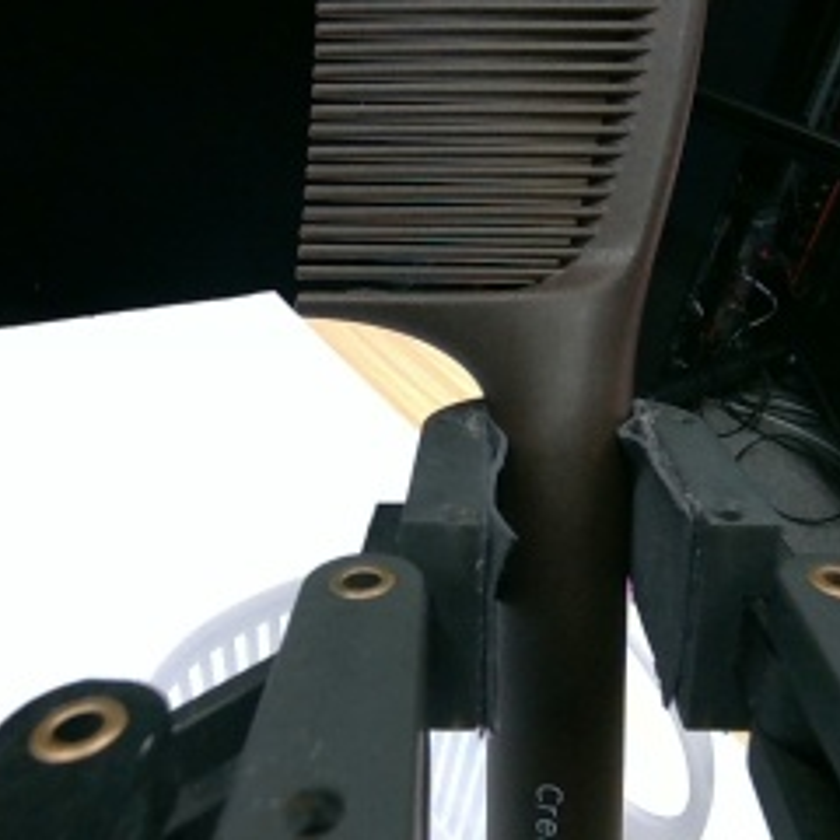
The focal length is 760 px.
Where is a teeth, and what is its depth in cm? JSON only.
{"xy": [474, 92], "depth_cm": 8.8}
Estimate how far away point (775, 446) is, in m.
1.810
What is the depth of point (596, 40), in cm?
8.5
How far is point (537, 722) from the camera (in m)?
0.091
